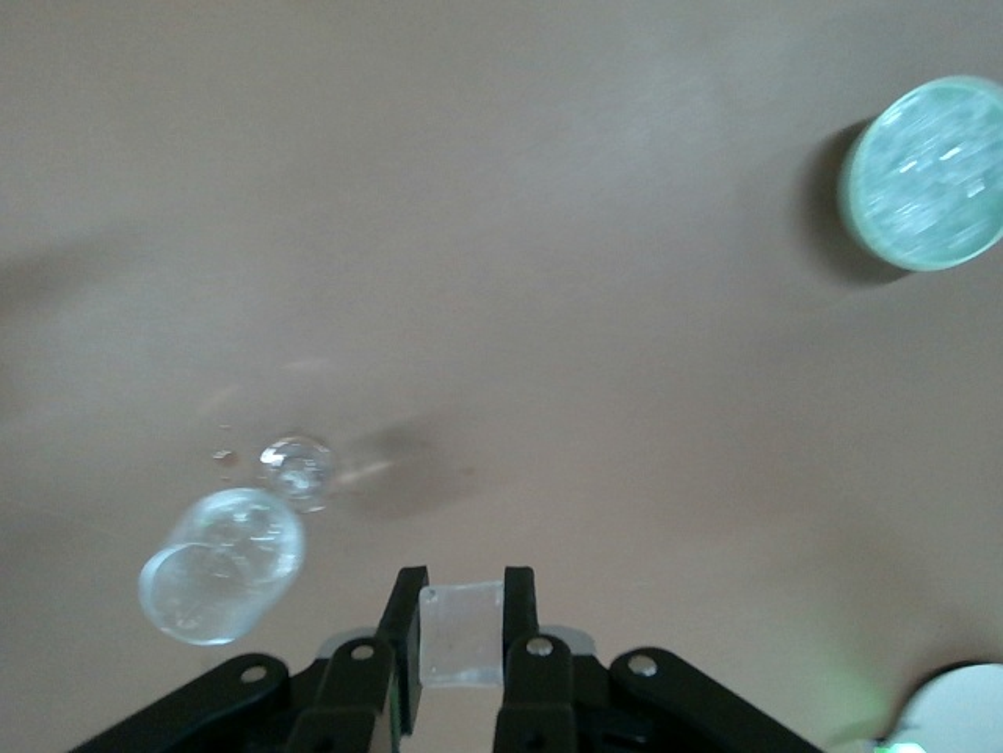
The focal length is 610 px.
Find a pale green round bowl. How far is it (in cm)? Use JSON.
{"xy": [920, 181], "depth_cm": 46.4}
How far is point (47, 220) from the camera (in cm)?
47.7
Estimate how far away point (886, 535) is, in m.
0.56
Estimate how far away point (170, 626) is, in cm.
33.0
